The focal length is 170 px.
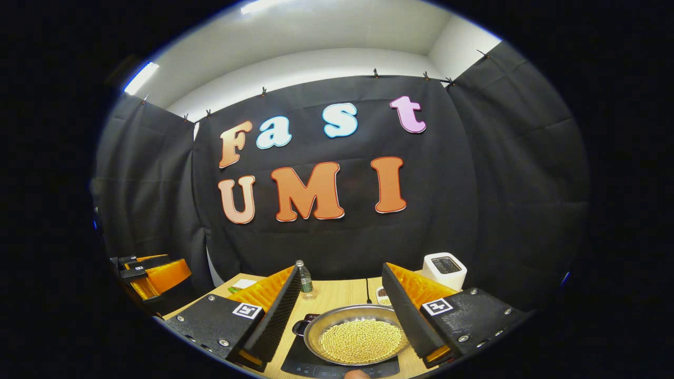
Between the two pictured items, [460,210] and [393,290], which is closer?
[393,290]

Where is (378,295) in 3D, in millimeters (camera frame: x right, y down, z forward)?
(170, 485, 567)

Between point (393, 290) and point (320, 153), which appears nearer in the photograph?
point (393, 290)

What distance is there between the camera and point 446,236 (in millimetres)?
776

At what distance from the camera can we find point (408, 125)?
0.794m

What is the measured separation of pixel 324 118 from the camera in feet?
2.746

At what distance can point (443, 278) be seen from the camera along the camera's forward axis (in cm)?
39.0

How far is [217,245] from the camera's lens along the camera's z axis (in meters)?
0.848

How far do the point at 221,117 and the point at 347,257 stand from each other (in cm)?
133.6

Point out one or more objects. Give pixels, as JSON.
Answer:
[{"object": "pot", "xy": [360, 334]}]

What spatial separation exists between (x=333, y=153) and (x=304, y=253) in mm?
625

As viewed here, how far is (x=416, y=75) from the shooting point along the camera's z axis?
0.832 m

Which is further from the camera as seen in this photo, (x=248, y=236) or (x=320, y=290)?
(x=248, y=236)

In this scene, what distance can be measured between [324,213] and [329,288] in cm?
43.0

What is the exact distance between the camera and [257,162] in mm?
854

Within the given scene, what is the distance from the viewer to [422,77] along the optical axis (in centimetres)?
78.8

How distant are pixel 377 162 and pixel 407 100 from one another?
0.499m

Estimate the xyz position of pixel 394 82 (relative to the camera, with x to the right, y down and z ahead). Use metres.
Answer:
(0.359, -0.802, 0.802)
